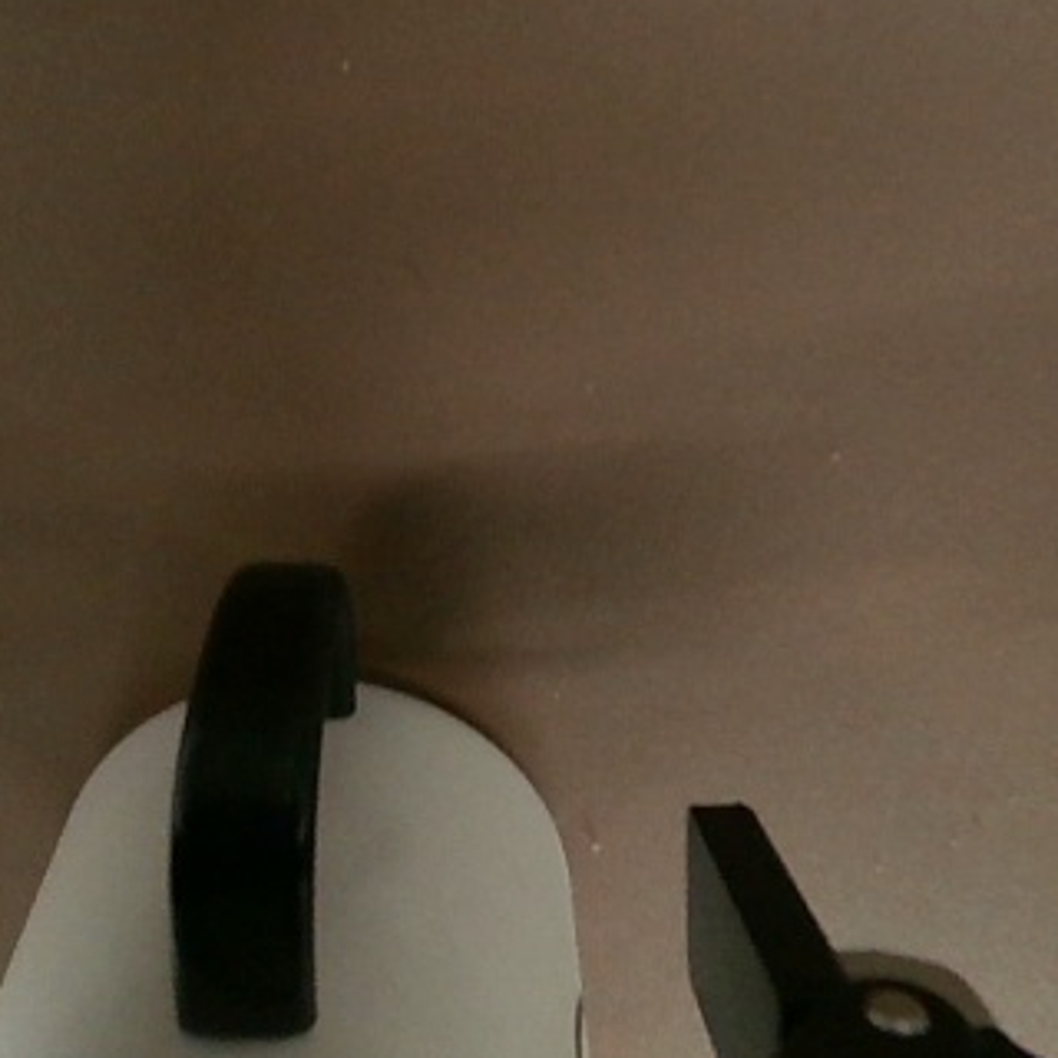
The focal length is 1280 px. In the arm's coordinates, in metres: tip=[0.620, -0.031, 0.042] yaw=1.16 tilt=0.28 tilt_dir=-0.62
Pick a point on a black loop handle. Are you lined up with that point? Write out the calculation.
Black loop handle: pixel (279, 659)
Going straight down, the gripper lands at: (323, 831)
Error right in the picture ~ -0.005 m
Error up in the picture ~ 0.024 m
Picture right, in the arm's axes = (cos(yaw), sin(yaw)) = (cos(1.16), sin(1.16)) = (0.399, 0.917)
Picture up, in the arm's axes = (-sin(yaw), cos(yaw)) = (-0.917, 0.399)
Move = error right * picture right + error up * picture up = -0.005 * (0.399, 0.917) + 0.024 * (-0.917, 0.399) = (-0.024, 0.005) m
New position = tip + move = (0.620, -0.031) + (-0.024, 0.005) = (0.596, -0.026) m
Distance to move = sqrt((-0.024)**2 + 0.005**2) = 0.025 m
Lined up (within 0.02 m)? 0.025 >= 0.02, so no
